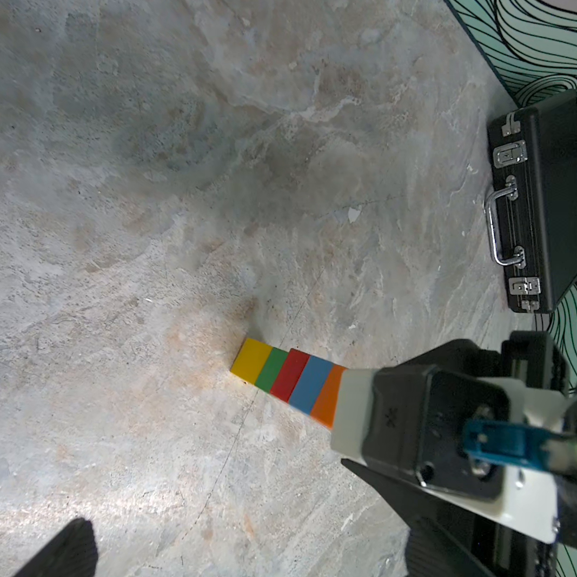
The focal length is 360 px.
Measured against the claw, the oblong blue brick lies right.
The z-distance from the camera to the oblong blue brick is 216 millimeters.
